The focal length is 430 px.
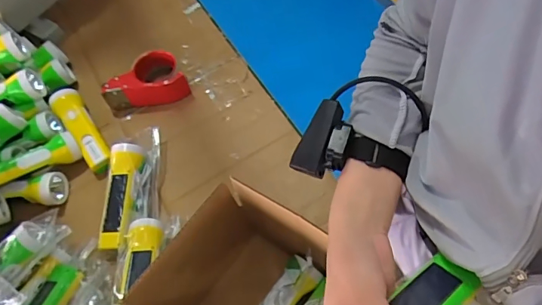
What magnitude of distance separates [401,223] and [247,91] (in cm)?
45.9

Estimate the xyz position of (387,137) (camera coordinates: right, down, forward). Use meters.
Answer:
(0.103, -0.013, 0.369)

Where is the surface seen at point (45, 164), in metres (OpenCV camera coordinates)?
(-0.364, 0.019, 0.752)

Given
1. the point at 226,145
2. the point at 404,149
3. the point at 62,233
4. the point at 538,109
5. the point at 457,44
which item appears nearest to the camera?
the point at 538,109

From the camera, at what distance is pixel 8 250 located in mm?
635

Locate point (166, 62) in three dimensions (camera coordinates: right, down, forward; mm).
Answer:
(-189, -167, 816)

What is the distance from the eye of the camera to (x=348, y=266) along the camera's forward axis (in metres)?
0.326

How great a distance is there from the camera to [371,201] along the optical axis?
14.06 inches

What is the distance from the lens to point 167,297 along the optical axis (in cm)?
53.8

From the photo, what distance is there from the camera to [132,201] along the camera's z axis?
0.708 m

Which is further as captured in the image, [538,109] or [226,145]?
[226,145]

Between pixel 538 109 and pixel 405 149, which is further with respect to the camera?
pixel 405 149

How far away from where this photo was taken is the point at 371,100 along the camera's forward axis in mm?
386

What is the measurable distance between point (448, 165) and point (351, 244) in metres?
0.096

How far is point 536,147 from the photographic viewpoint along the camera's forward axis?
0.211 meters

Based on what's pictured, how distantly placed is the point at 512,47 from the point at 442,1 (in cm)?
8.6

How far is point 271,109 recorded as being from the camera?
800mm

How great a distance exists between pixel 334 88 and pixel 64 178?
1.748m

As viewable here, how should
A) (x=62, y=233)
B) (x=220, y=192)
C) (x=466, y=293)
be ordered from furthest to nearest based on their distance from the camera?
1. (x=62, y=233)
2. (x=220, y=192)
3. (x=466, y=293)

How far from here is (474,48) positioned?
0.795ft

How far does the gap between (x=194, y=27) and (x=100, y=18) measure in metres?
0.199

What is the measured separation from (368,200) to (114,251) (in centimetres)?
46.5

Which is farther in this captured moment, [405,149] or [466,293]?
[405,149]
